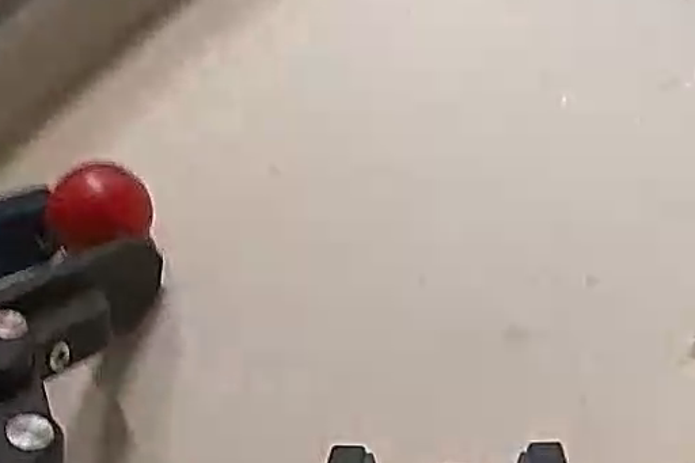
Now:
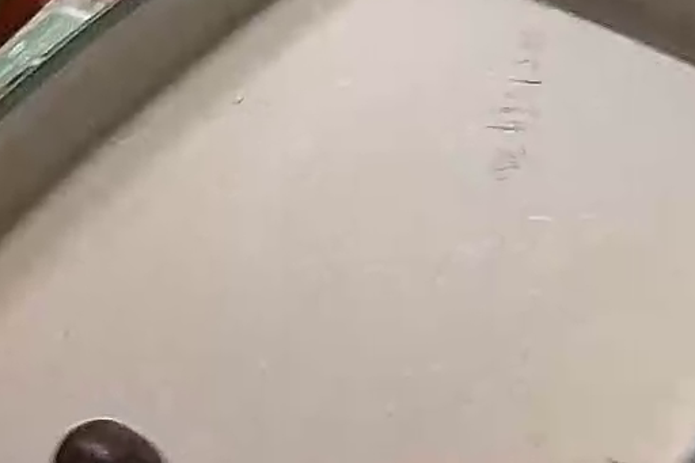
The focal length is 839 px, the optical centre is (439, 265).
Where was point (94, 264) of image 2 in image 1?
[249, 85]
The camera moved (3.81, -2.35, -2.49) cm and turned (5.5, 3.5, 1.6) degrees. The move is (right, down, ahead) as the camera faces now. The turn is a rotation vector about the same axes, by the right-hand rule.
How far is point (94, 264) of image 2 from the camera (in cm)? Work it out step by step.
Same point in image 1: (249, 85)
Lens distortion: too large to triangulate
Depth by eye ≈ 22.5 cm
